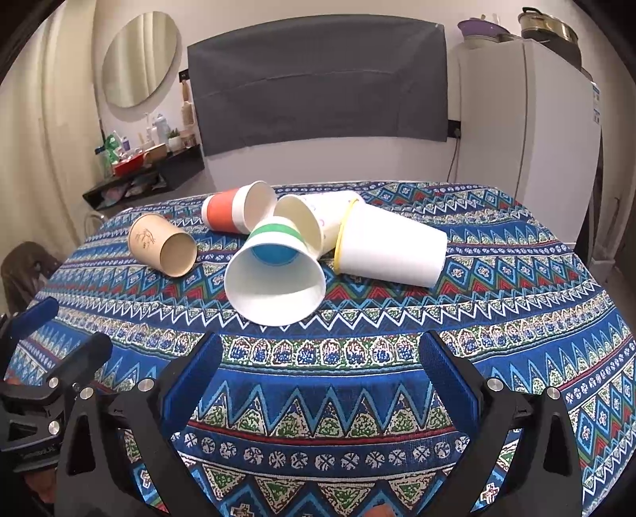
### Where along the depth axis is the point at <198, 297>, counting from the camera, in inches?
Its depth is about 9.0 in.

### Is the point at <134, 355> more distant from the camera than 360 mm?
No.

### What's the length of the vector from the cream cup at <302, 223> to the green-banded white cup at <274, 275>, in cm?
5.6 cm

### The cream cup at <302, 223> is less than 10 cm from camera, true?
No.

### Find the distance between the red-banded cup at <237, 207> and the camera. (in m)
Somewhere near 0.274 m.

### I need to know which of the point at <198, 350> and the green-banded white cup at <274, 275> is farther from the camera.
the green-banded white cup at <274, 275>

